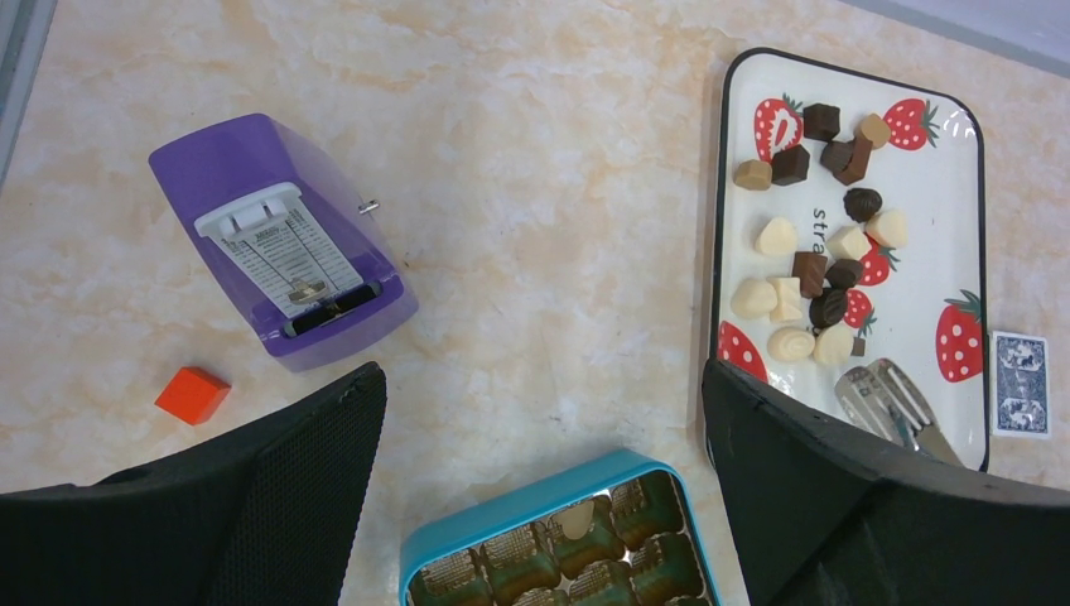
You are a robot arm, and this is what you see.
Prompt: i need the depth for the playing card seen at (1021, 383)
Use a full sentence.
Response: Relative to the camera, the playing card seen at (1021, 383) sits at a depth of 46.7 cm.

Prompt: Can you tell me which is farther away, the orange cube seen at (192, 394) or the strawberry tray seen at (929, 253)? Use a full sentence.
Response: Ranking the orange cube seen at (192, 394) and the strawberry tray seen at (929, 253) by depth, the farther comes out as the strawberry tray.

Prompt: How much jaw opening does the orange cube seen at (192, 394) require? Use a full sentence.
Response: From the image, the width of the orange cube seen at (192, 394) is estimated at 3.0 cm.

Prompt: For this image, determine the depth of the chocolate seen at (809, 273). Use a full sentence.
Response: The camera's distance to the chocolate seen at (809, 273) comes out to 43.0 cm.

